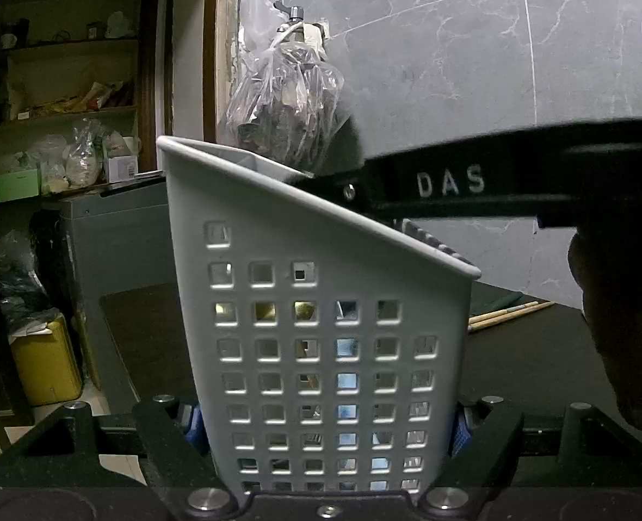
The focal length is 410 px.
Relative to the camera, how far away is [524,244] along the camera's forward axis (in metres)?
0.513

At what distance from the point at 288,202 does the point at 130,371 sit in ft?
1.046

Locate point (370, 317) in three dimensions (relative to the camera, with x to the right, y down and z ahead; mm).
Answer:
(12, 13, 96)

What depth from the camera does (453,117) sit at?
1.880ft

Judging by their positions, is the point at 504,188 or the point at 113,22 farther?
the point at 113,22

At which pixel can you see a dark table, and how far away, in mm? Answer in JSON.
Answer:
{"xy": [530, 349], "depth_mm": 352}

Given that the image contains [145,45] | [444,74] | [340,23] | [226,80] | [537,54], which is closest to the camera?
[537,54]

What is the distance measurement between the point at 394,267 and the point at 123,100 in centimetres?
217.0

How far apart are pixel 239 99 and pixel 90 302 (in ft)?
2.723

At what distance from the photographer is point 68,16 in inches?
60.88

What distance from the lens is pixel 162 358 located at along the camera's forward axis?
0.362 metres

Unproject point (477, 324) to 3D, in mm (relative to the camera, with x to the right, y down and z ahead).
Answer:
(168, 67, 411)

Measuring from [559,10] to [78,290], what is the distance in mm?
1379

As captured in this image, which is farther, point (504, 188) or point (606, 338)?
point (606, 338)

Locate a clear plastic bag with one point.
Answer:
(284, 109)

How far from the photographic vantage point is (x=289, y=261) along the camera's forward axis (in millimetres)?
93

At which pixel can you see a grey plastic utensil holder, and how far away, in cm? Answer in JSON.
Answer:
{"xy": [320, 301], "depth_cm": 9.6}

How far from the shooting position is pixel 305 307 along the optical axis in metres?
0.098

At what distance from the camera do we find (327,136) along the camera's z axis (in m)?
0.666

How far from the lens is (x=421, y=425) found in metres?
0.101
